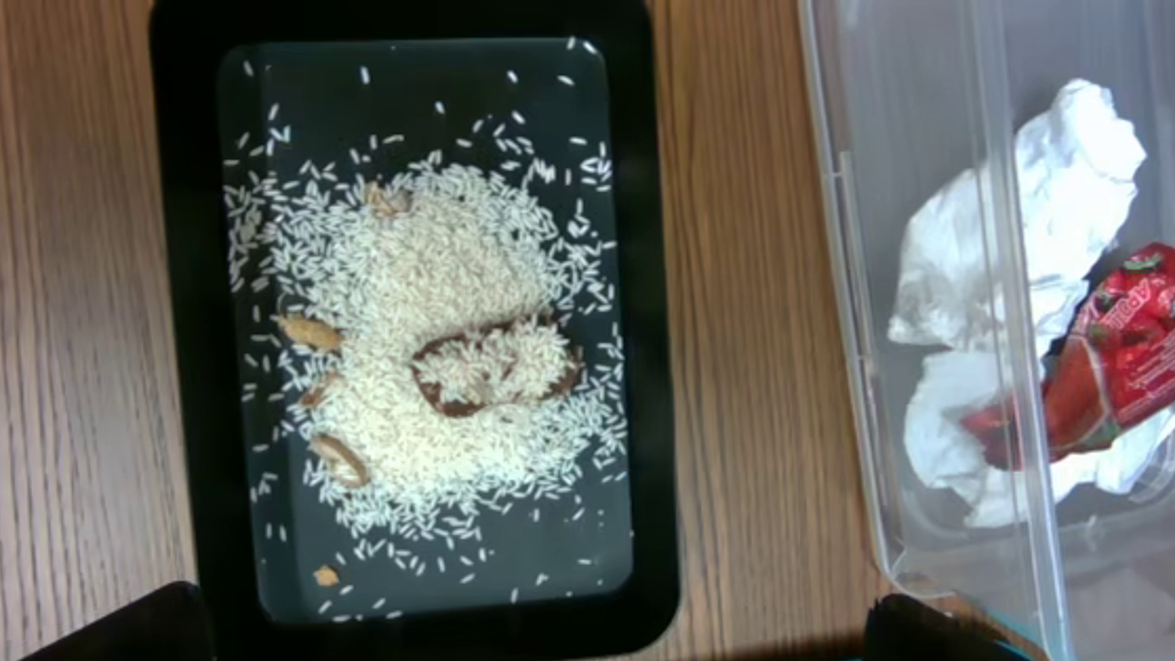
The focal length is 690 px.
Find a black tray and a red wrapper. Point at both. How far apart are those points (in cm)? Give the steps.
Black tray: pixel (596, 613), depth ~ 31.3 cm
Red wrapper: pixel (1136, 361), depth ~ 30.2 cm
Difference across the image ~ 26.7 cm
Depth difference = 31.3 - 30.2 = 1.1 cm
Distance = sqrt(difference across the image**2 + depth difference**2) = sqrt(26.7**2 + 1.1**2) = 26.7 cm
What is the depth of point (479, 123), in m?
0.30
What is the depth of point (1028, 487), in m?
0.23
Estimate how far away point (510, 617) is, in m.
0.31
